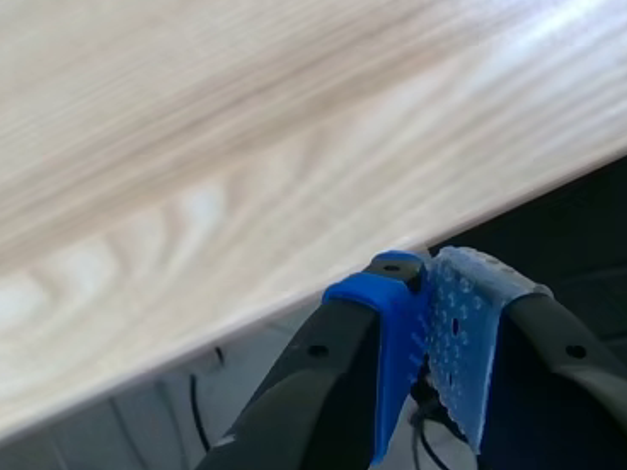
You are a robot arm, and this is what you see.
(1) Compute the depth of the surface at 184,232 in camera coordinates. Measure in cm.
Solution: Around 16.6 centimetres.
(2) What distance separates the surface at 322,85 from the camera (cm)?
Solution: The surface at 322,85 sits about 16.1 centimetres away.
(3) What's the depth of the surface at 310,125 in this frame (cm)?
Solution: 16.1 centimetres or so.
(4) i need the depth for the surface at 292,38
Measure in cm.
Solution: Close to 16.4 centimetres.
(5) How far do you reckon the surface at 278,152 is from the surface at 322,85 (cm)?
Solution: The distance is about 1.9 centimetres.
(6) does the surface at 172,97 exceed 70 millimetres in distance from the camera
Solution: yep
